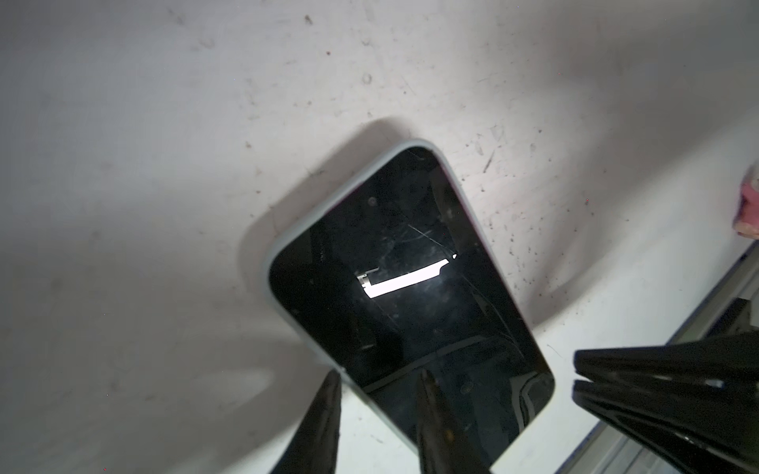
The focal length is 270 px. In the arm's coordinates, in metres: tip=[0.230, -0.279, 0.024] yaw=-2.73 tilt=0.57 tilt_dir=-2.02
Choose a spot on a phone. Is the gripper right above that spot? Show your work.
Phone: at (388, 288)
Spot straight below the gripper: (371, 379)
Gap right in the image ≈ 0.005 m
Gap up in the image ≈ 0.033 m
Image right, in the arm's axes = (cos(yaw), sin(yaw)) = (cos(-2.73), sin(-2.73)) = (-0.916, -0.400)
Image up, in the arm's axes = (-sin(yaw), cos(yaw)) = (0.400, -0.916)
Move = gap right × image right + gap up × image up = 0.005 × (-0.916, -0.400) + 0.033 × (0.400, -0.916) = (0.009, -0.032) m
Goal = tip + move = (0.230, -0.279) + (0.009, -0.032) = (0.239, -0.311) m
Distance to move = √(0.009² + (-0.032)²) = 0.033 m
Lined up (within 0.02 m)? 0.033 ≥ 0.02, so no
